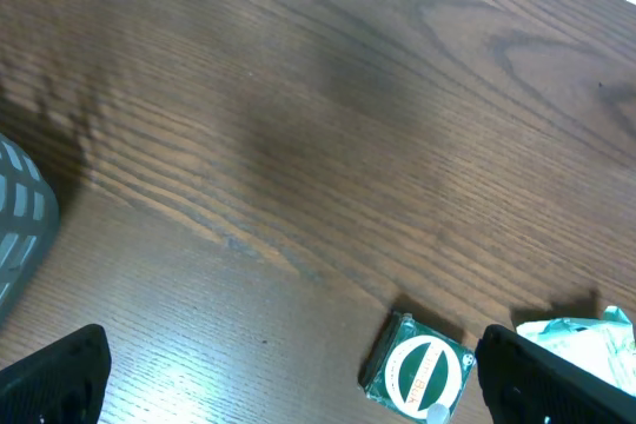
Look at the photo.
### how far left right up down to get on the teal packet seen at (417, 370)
Just 90 millimeters to the right and 145 millimeters down.

